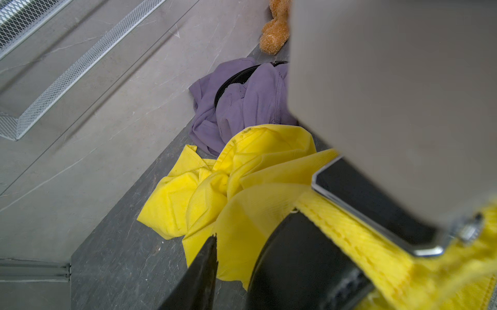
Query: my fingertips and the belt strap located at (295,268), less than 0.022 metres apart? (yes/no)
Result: No.
